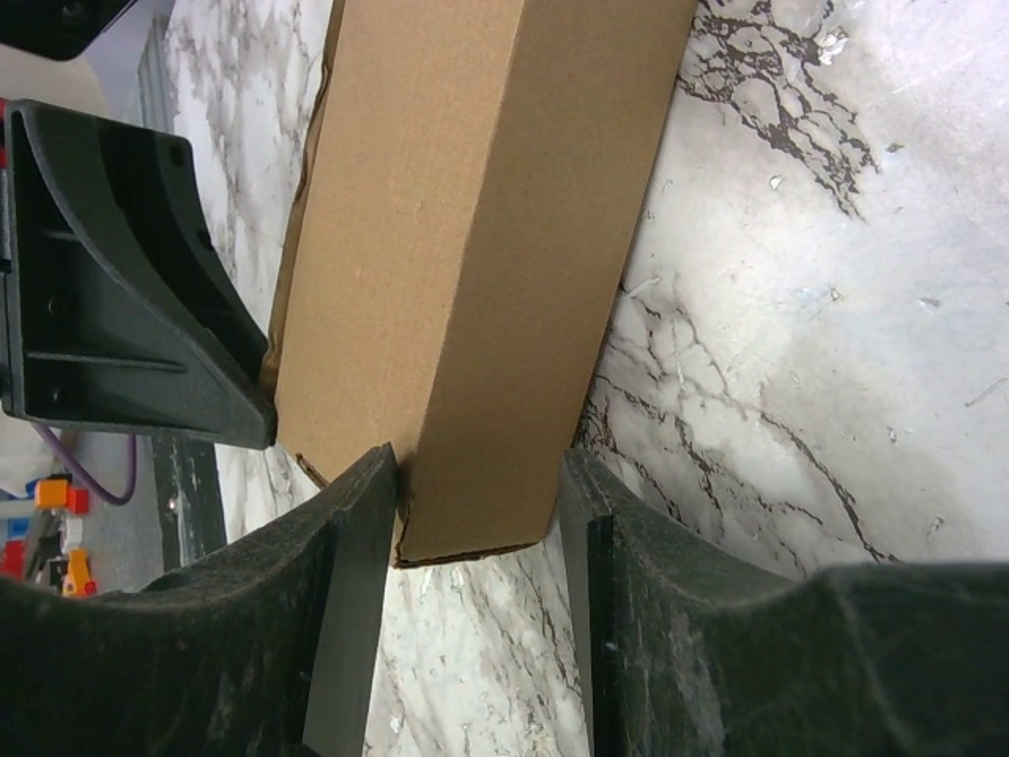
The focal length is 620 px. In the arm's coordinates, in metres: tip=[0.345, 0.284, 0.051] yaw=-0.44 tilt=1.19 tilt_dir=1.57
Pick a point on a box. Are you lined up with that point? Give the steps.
Box: pixel (484, 133)
Going straight down, the gripper lands at: (483, 457)
Offset right in the picture ≈ 0.018 m
Offset up in the picture ≈ 0.069 m
Picture right, in the arm's axes = (cos(yaw), sin(yaw)) = (cos(-0.44), sin(-0.44)) = (0.905, -0.426)
Picture up, in the arm's axes = (-sin(yaw), cos(yaw)) = (0.426, 0.905)
Move = offset right × picture right + offset up × picture up = 0.018 × (0.905, -0.426) + 0.069 × (0.426, 0.905) = (0.046, 0.055) m
New position = tip + move = (0.345, 0.284) + (0.046, 0.055) = (0.391, 0.339) m
Distance to move = √(0.046² + 0.055²) = 0.072 m
Lined up (within 0.02 m)? 0.072 ≥ 0.02, so no
